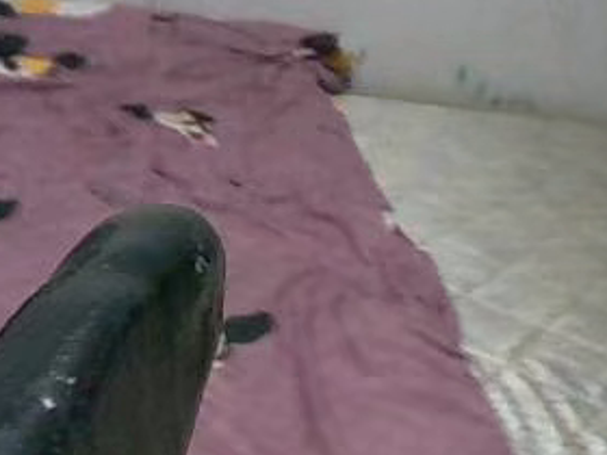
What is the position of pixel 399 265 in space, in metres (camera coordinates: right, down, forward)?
(0.100, 0.039, 0.908)

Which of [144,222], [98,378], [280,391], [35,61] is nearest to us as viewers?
[98,378]

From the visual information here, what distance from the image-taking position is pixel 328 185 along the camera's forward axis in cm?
105.6

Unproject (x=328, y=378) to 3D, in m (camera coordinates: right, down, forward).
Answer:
(0.022, 0.121, 0.723)

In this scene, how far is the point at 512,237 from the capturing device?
3.479ft

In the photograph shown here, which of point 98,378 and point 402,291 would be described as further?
point 402,291

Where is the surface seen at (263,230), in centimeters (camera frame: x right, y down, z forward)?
(-3.9, 0.3, 93.6)

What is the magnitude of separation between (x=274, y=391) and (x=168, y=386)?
2.047 ft

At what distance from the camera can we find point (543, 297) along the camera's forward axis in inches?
36.41

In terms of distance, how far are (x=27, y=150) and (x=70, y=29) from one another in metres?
0.346

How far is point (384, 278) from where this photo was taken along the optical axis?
88.1cm

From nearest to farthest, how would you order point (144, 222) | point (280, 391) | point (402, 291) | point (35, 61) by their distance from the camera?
point (144, 222)
point (280, 391)
point (402, 291)
point (35, 61)

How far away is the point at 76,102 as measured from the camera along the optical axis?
3.771 ft

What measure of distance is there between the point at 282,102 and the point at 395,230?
39.8 centimetres

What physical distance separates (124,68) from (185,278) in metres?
1.218

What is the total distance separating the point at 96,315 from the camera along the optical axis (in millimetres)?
76

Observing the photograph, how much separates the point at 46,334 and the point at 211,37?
134.4 centimetres

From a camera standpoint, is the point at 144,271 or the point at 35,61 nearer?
the point at 144,271

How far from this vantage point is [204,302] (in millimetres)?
99

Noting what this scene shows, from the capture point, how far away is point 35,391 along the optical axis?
0.223 ft

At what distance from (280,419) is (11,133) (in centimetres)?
55.1

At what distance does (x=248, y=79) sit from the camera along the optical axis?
4.334 feet
